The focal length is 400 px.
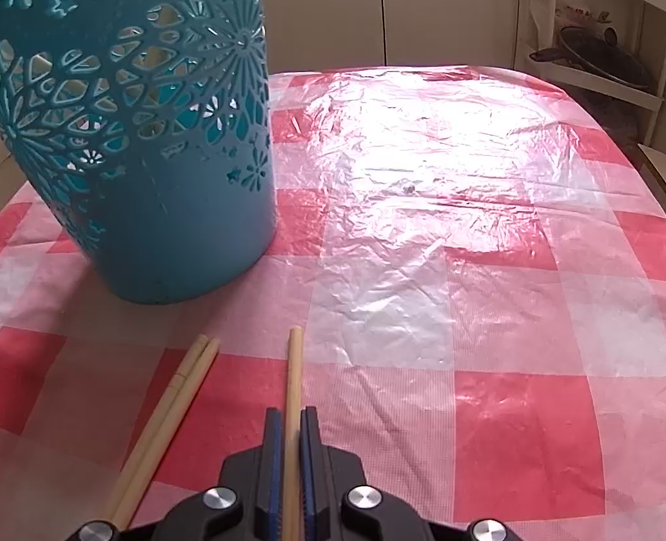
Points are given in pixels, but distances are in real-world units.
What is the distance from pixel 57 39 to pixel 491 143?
24.8 centimetres

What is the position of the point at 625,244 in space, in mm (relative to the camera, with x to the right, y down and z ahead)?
(161, -21, 175)

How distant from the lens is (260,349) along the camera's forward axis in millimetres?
147

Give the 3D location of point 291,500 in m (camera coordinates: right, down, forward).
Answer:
(-0.011, 0.069, 0.105)

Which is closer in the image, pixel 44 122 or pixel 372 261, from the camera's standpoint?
pixel 44 122

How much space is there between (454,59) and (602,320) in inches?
41.81

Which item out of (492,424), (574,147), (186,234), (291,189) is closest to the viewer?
(492,424)

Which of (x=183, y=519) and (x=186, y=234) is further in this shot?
(x=186, y=234)

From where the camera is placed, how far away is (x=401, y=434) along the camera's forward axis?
11.9cm

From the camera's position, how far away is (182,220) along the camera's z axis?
0.451ft

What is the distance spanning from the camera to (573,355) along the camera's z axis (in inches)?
5.28

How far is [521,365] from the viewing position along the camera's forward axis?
0.438 feet

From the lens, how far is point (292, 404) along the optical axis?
127 mm

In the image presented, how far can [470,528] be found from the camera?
6.2 cm

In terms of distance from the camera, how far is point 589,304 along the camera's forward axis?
15.1 cm

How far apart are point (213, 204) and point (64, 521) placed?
0.431 feet

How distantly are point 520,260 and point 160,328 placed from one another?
0.164 m

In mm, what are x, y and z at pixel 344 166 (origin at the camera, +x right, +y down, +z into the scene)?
(8, -62, 231)

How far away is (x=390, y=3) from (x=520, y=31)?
14.06 inches

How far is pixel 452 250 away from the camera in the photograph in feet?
0.582

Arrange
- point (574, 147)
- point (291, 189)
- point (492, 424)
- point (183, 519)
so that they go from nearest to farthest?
1. point (183, 519)
2. point (492, 424)
3. point (291, 189)
4. point (574, 147)

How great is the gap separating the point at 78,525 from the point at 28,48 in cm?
15.4
